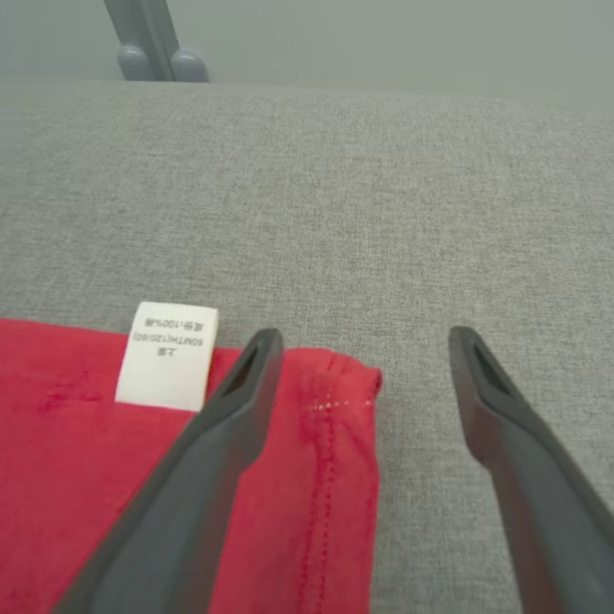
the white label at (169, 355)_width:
3 cm
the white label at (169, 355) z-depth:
13 cm
